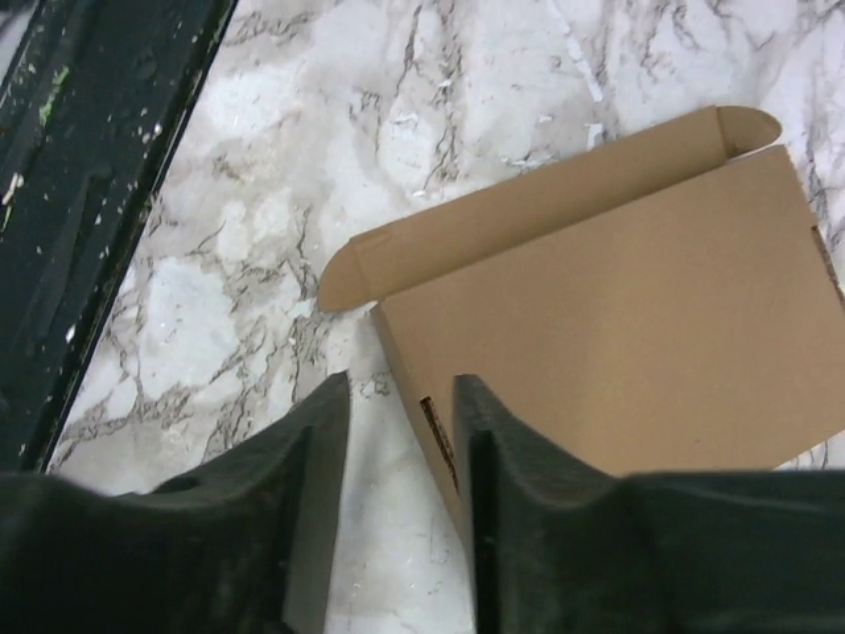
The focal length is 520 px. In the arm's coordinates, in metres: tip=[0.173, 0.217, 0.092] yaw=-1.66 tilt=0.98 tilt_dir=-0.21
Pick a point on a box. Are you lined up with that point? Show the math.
Box: pixel (638, 289)
Going straight down, the gripper lands at: (373, 377)
Error right in the picture ≈ 0.106 m
Error up in the picture ≈ 0.036 m
Picture right, in the arm's axes = (cos(yaw), sin(yaw)) = (cos(-1.66), sin(-1.66)) = (-0.089, -0.996)
Picture up, in the arm's axes = (-sin(yaw), cos(yaw)) = (0.996, -0.089)
Move = error right × picture right + error up × picture up = 0.106 × (-0.089, -0.996) + 0.036 × (0.996, -0.089) = (0.026, -0.109) m
Goal = tip + move = (0.173, 0.217) + (0.026, -0.109) = (0.199, 0.108) m
Distance to move = √(0.026² + (-0.109)²) = 0.112 m
Lined up (within 0.02 m)? 0.112 ≥ 0.02, so no
